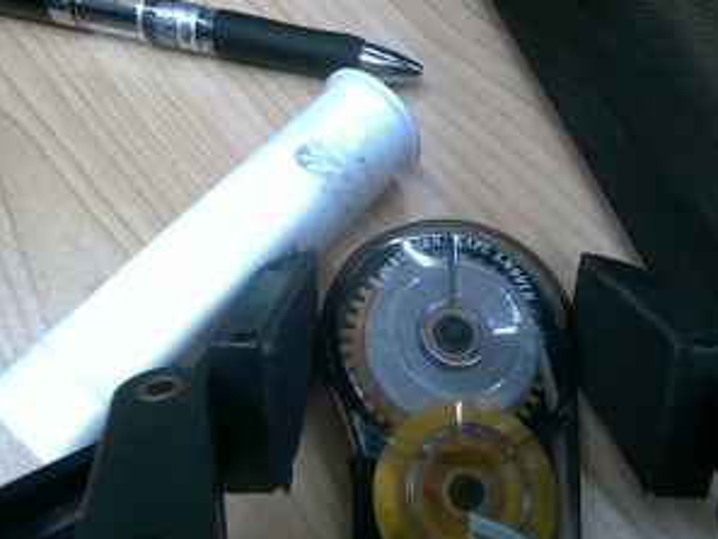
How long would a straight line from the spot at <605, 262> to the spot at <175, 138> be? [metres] about 0.102 meters
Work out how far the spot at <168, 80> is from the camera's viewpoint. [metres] about 0.140 meters
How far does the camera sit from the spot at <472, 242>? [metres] about 0.088 meters
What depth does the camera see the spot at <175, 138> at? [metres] about 0.132 meters
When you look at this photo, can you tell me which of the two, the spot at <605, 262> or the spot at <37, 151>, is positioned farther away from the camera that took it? the spot at <37, 151>
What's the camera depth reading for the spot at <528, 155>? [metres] about 0.133 meters
